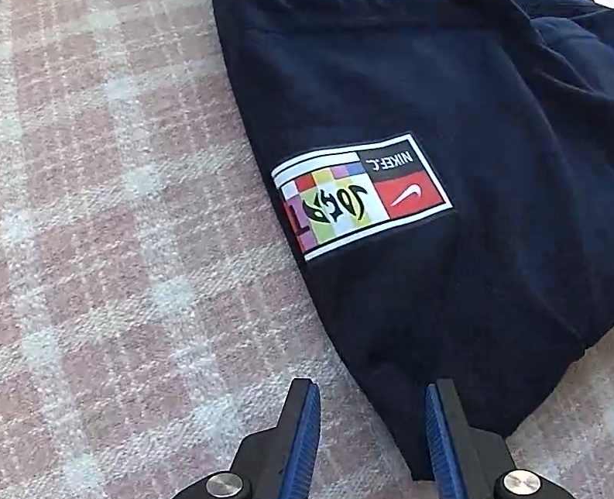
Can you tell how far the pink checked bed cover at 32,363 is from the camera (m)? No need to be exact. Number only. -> 0.12
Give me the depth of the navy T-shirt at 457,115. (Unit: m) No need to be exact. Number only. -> 0.17
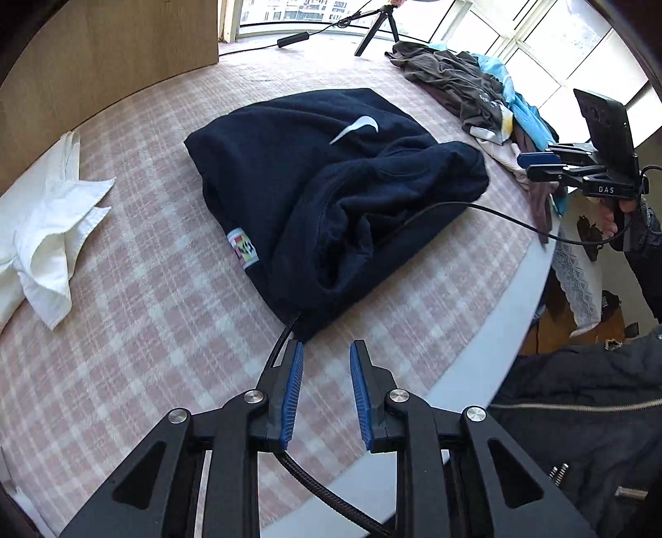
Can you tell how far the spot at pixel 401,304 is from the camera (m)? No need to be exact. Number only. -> 0.19
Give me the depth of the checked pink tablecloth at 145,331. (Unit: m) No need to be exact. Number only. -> 0.13
